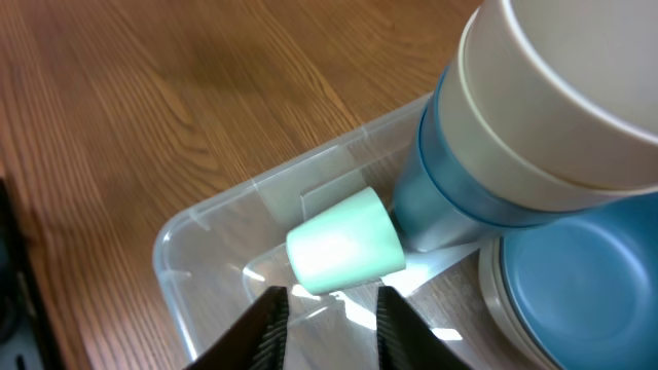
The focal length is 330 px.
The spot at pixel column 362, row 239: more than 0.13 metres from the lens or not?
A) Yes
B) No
A

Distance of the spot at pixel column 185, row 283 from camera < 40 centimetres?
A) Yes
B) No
A

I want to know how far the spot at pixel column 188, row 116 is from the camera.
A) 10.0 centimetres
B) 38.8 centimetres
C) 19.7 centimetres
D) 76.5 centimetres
B

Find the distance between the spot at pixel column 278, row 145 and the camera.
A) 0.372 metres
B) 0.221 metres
A

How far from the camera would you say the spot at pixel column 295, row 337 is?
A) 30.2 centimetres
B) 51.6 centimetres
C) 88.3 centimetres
A

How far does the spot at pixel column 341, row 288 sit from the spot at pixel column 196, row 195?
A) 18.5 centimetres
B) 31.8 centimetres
A

